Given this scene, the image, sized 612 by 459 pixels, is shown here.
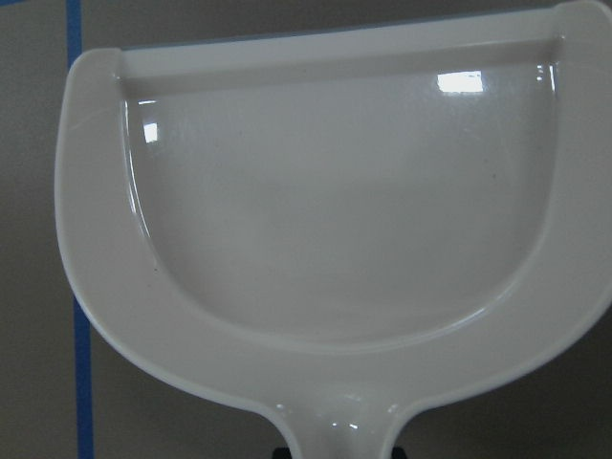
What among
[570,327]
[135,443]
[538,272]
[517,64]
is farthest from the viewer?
[135,443]

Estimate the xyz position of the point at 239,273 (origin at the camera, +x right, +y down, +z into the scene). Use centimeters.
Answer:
(-3.4, 2.1, 22.8)

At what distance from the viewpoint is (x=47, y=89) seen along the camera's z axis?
0.283 m

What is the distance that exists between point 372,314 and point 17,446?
0.763 ft

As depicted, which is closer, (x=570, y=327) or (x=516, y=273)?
(x=570, y=327)

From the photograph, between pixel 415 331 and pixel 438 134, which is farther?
pixel 438 134

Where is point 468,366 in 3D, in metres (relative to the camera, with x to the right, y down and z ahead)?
(0.063, 0.052, 0.172)

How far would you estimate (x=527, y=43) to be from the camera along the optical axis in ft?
0.734

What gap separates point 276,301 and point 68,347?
0.142m

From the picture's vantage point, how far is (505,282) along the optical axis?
21.3cm

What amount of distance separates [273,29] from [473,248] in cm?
17.0

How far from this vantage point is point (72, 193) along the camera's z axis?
0.216 meters

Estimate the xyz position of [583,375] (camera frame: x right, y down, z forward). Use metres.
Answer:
(0.143, 0.074, 0.228)

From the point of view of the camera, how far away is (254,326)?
0.712 ft

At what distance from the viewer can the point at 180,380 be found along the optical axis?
0.168 metres

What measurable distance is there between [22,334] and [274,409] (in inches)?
7.73

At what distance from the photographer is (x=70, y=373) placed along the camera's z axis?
0.877 ft

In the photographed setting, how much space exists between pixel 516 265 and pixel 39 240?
275 mm

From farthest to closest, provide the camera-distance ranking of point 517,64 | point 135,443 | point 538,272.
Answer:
point 135,443 → point 517,64 → point 538,272

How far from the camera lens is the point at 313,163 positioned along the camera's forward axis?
9.11 inches

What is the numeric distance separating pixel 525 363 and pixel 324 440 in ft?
0.257

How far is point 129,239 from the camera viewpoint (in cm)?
22.7

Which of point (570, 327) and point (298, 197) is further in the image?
point (298, 197)
